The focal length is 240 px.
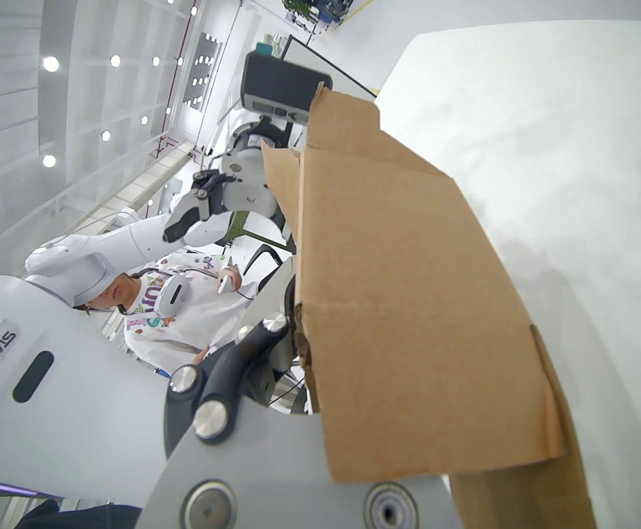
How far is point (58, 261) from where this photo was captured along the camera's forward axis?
41.8cm

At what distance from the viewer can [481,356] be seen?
6.3 centimetres

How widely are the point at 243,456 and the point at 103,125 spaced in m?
6.730

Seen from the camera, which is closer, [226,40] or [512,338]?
[512,338]

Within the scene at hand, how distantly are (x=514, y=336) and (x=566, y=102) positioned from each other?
0.263m

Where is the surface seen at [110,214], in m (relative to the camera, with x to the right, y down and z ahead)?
(-4.534, -0.797, 5.080)

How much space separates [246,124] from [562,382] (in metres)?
0.357

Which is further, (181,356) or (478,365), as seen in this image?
(181,356)

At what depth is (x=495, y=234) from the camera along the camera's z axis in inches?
8.71

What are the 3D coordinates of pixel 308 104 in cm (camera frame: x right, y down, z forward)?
(-0.5, -10.6, 17.2)

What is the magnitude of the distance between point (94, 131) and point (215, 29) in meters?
3.414

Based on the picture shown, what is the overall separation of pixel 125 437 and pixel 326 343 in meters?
0.492

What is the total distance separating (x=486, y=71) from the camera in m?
0.287

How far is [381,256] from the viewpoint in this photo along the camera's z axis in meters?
0.079

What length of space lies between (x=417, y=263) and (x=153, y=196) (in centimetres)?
711.6

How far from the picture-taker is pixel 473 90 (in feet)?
0.972

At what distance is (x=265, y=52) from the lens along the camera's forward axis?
17.0 centimetres

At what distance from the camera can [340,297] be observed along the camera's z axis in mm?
68

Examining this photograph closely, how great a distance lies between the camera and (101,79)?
402.9 centimetres

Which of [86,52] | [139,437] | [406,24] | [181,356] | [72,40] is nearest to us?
[139,437]

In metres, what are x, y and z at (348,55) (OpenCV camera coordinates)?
(0.369, -2.205, 2.616)

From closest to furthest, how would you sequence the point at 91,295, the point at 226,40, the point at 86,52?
the point at 91,295, the point at 86,52, the point at 226,40

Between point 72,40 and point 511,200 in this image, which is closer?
point 511,200
